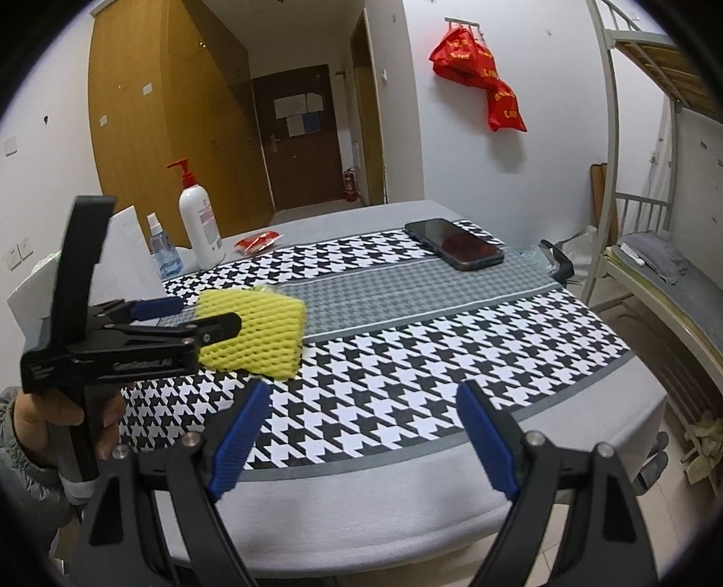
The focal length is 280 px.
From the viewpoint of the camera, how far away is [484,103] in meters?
1.032

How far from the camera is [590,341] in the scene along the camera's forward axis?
0.636 ft

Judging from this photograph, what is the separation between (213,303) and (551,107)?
1.922 metres

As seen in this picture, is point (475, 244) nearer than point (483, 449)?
No

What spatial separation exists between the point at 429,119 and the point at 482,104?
33.2 centimetres

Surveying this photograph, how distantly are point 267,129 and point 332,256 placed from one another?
373.9 centimetres

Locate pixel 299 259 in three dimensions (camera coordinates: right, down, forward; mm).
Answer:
(-92, -71, 398)

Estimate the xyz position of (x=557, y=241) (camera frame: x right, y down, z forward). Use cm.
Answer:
(137.7, -46.7, 156.0)

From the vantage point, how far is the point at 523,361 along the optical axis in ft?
0.641

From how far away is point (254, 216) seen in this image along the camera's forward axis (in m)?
2.630

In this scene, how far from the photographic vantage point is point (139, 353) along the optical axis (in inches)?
4.41

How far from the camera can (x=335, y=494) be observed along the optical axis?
0.134 metres

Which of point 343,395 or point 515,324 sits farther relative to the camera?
point 515,324

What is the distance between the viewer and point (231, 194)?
78.35 inches

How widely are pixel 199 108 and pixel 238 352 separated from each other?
6.664 ft

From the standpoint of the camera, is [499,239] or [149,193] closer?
[149,193]

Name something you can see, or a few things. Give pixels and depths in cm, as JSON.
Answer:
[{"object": "phone", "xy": [454, 244], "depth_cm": 35.5}, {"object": "tabletop", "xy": [407, 492], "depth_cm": 13.0}, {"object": "white pump bottle", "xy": [199, 226], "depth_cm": 38.2}, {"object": "small blue spray bottle", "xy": [164, 253], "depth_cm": 41.7}]

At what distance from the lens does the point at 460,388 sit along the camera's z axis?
0.109 m
